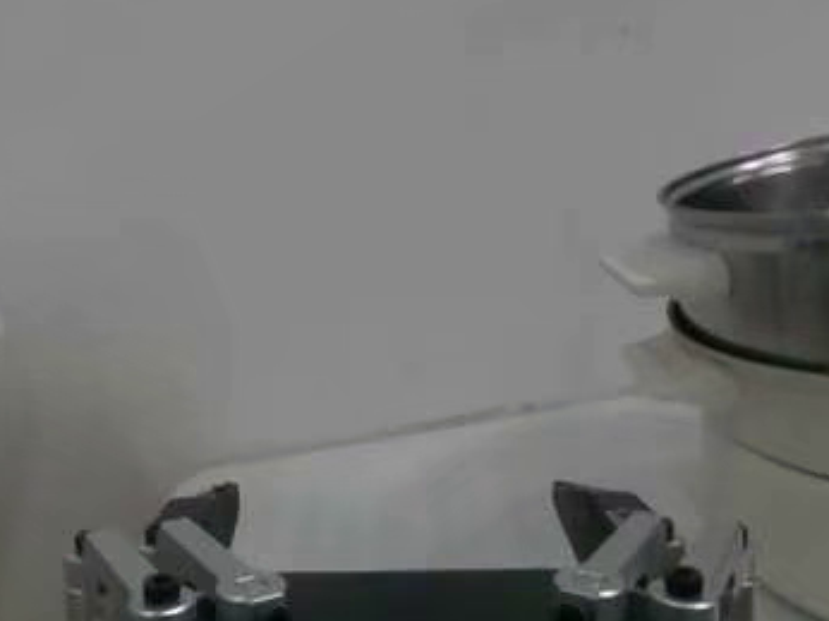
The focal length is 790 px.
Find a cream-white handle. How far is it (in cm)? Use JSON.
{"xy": [662, 269], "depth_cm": 40.9}
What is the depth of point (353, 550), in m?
0.589
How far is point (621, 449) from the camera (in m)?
0.649
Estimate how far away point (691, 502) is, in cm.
54.4
